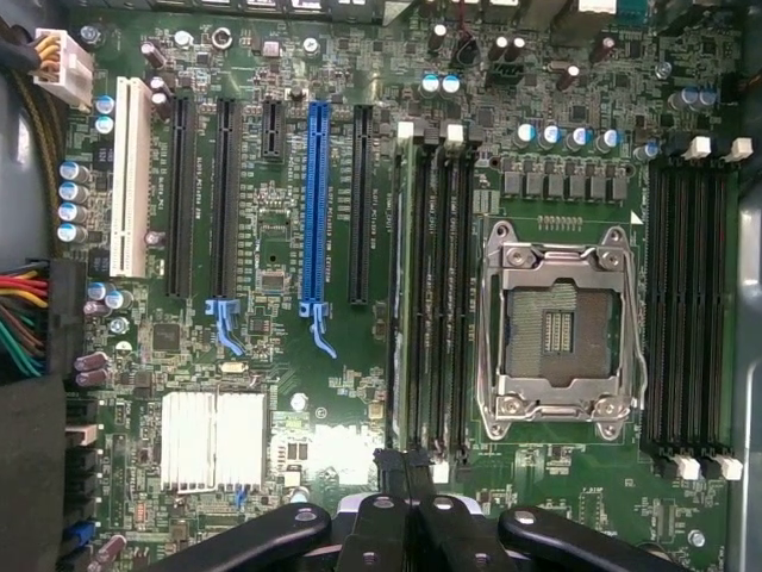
### To keep the heatsink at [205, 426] in the shot while discarding one half, right or left, which half goes?
right

### Tapping the heatsink on its left edge sends it which way, away from the centre or toward the centre of the image?
toward the centre

